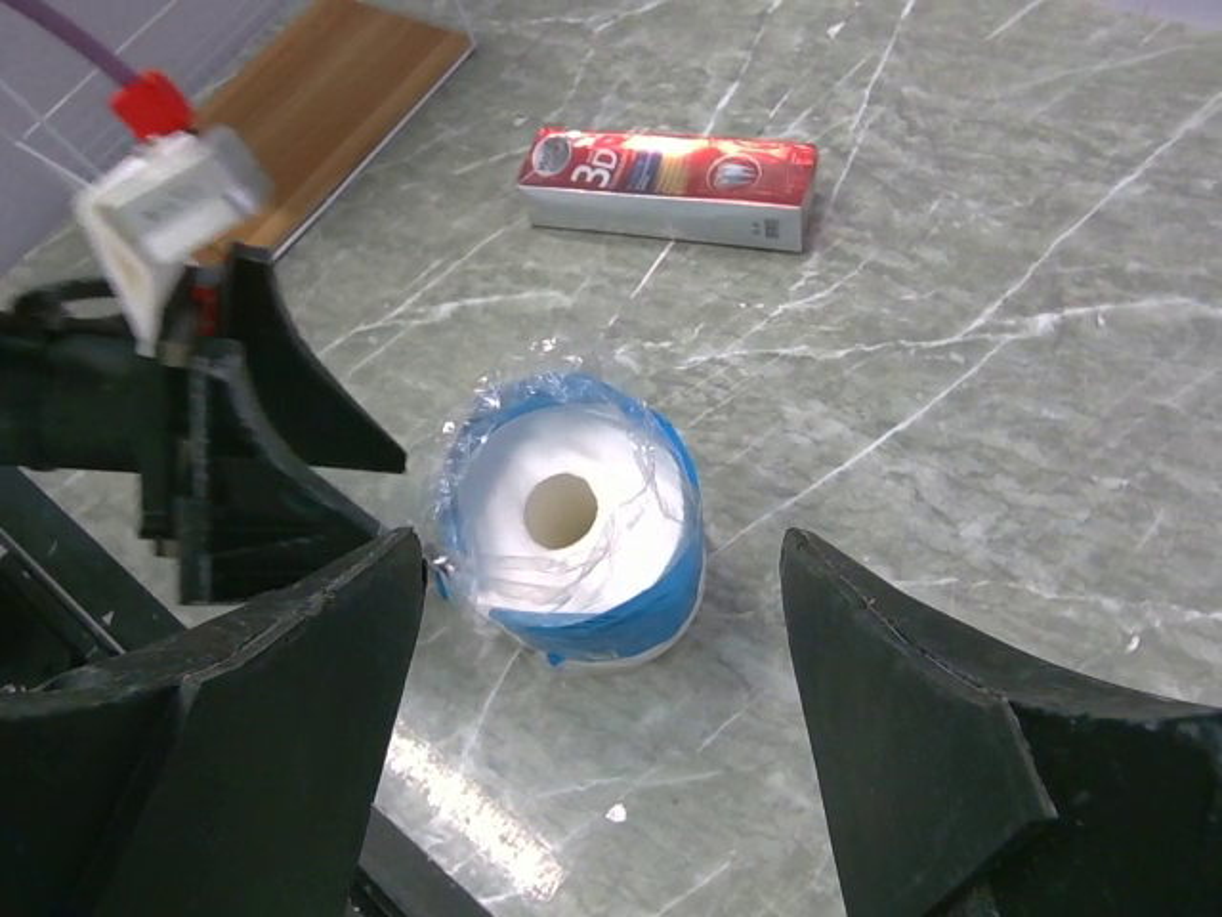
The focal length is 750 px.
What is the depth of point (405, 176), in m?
0.59
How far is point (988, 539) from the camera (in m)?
0.39
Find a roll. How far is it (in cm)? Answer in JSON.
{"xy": [566, 526], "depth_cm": 32.6}
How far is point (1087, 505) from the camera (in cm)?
38.9
